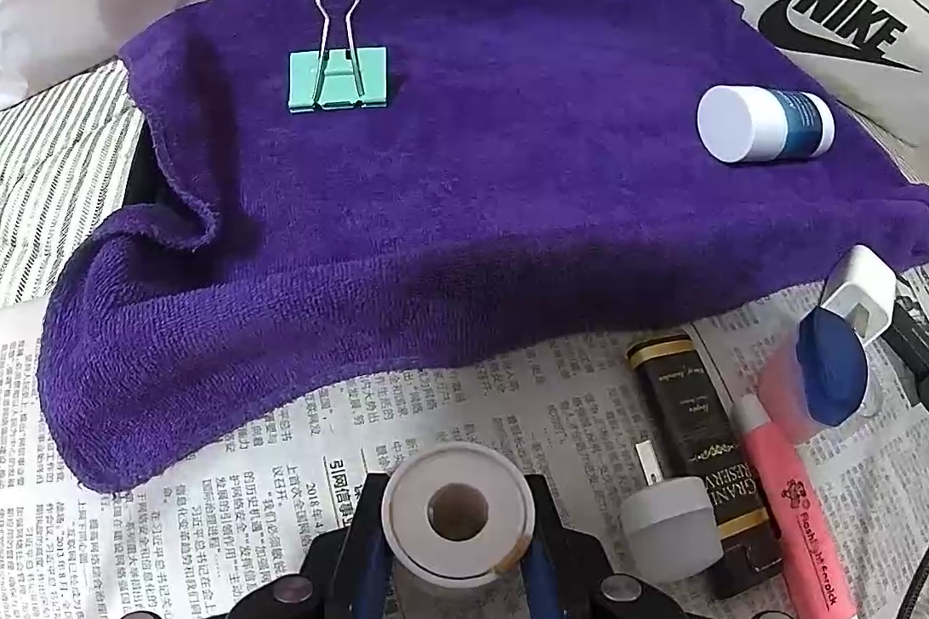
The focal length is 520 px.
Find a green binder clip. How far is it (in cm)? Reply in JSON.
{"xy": [339, 78], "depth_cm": 19.2}
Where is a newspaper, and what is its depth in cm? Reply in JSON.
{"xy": [165, 533], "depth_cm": 11.5}
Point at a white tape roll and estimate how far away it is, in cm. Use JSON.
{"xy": [458, 516], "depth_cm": 10.6}
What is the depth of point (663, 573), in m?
0.11
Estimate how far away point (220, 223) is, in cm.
15.1
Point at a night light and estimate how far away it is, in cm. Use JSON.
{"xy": [667, 525], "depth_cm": 10.9}
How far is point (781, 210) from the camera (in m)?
0.14
